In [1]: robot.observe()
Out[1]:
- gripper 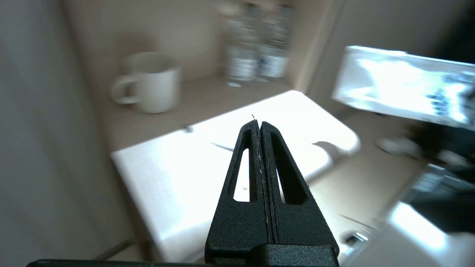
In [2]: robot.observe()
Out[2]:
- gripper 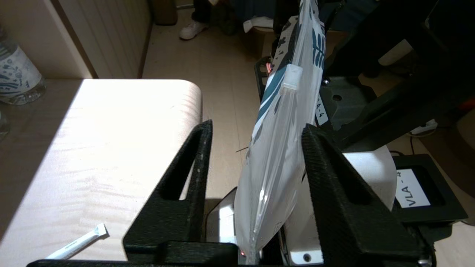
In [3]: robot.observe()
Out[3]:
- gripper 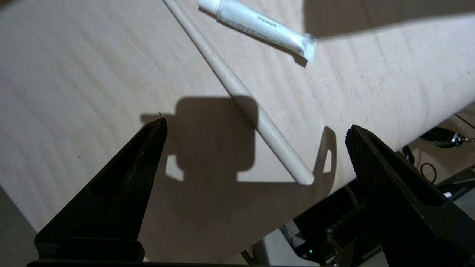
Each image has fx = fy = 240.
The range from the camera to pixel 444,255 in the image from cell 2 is one hundred two centimetres.
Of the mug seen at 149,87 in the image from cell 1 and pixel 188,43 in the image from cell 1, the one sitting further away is pixel 188,43 in the image from cell 1.
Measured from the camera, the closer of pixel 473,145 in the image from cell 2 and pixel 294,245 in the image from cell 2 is pixel 294,245 in the image from cell 2.
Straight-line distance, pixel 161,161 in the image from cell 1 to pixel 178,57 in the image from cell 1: twenty-eight centimetres.
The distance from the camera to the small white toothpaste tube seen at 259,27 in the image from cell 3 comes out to fourteen centimetres.
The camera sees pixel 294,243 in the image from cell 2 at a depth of thirty-four centimetres.
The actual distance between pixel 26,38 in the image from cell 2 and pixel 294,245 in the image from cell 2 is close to fifty-one centimetres.
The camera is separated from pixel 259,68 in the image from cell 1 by sixty-three centimetres.
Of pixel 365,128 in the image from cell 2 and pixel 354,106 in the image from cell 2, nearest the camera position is pixel 365,128 in the image from cell 2.
